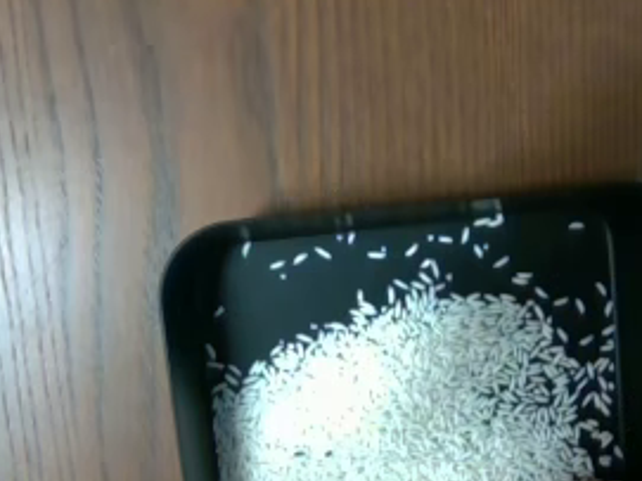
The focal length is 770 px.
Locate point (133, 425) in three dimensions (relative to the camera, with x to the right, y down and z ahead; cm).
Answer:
(-7.3, 7.3, 30.0)

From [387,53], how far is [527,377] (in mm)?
141

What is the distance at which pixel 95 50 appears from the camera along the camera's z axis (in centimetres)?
29.1

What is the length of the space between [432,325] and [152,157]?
126mm

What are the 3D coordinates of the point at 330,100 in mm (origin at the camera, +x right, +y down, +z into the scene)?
(4, -53, 299)

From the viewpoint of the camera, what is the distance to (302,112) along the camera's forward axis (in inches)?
11.74

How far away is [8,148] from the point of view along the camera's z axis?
0.951 feet

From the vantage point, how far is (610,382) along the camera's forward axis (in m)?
0.313

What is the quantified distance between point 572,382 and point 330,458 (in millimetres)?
104

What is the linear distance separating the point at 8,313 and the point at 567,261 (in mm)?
220

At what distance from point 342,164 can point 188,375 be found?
0.329ft

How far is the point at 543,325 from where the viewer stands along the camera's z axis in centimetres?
30.9

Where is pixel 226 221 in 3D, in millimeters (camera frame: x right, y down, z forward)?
(-36, -7, 297)

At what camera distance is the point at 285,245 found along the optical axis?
299 mm

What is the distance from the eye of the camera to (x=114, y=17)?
290 mm

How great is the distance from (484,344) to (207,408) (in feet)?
0.371

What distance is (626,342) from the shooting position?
0.310 m

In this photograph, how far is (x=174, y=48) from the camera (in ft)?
0.961
